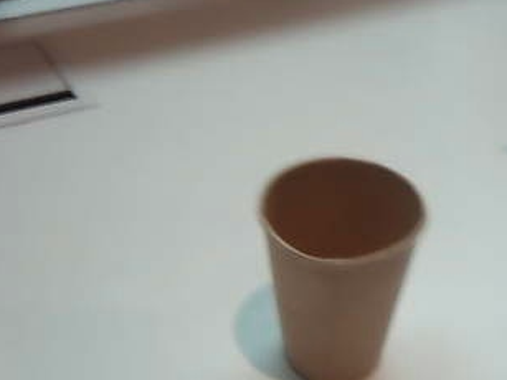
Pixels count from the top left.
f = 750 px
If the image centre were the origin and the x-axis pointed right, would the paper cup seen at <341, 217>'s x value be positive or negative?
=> positive
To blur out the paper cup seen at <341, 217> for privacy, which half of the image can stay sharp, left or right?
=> left
